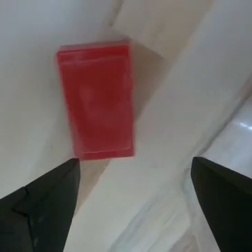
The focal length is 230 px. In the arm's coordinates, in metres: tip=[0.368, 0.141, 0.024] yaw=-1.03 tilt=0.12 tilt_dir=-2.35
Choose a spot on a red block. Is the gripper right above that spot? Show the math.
Red block: pixel (96, 100)
Going straight down, the gripper lands at: (134, 140)
Offset right in the image ≈ -0.021 m
Offset up in the image ≈ 0.025 m
Image right, in the arm's axes = (cos(yaw), sin(yaw)) = (cos(-1.03), sin(-1.03)) = (0.515, -0.857)
Image up, in the arm's axes = (-sin(yaw), cos(yaw)) = (0.857, 0.515)
Move = offset right × image right + offset up × image up = -0.021 × (0.515, -0.857) + 0.025 × (0.857, 0.515) = (0.011, 0.031) m
New position = tip + move = (0.368, 0.141) + (0.011, 0.031) = (0.379, 0.172) m
Length of the move = √(0.011² + 0.031²) = 0.033 m
Lined up (within 0.02 m)? 0.033 ≥ 0.02, so no
